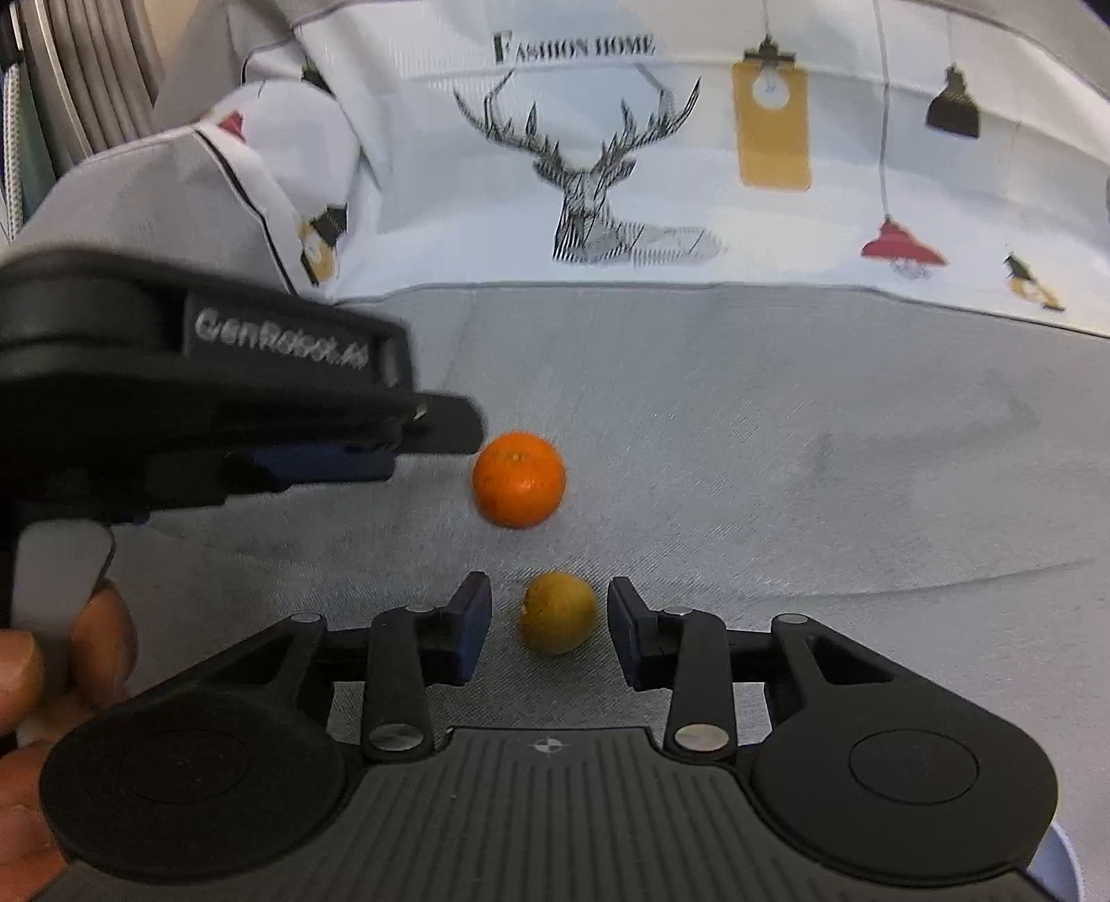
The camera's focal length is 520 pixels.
A grasp on the dull yellow fruit @ 560,606 requires a jaw opening of about 2.6 centimeters.
Measured across, the orange @ 518,471 comes to 3.7 centimeters.
